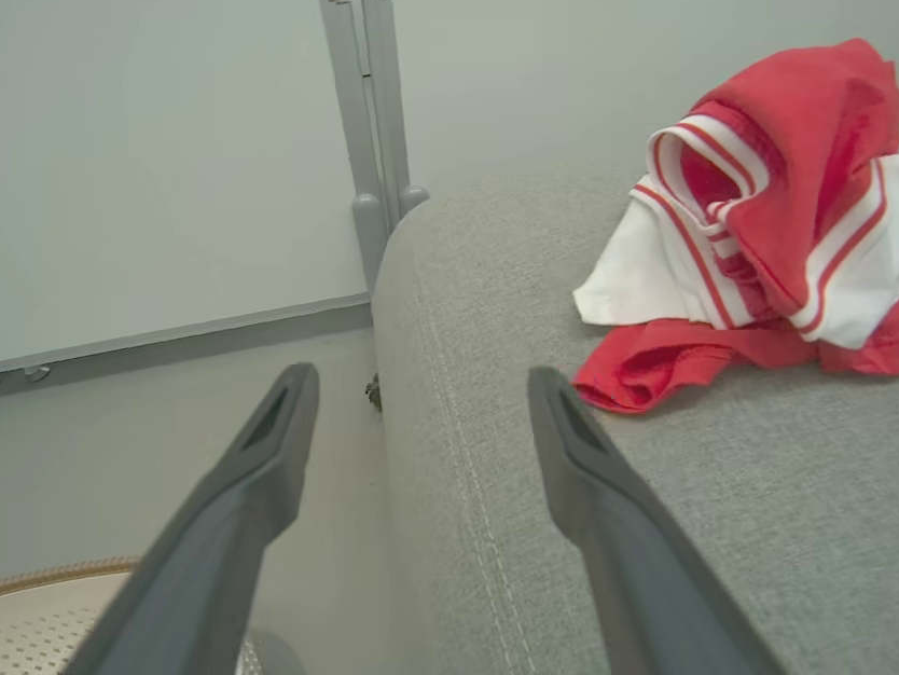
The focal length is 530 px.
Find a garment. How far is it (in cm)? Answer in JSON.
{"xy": [777, 231], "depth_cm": 19.7}
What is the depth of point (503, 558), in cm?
21.6
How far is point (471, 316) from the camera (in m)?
0.320
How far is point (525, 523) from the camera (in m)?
0.218
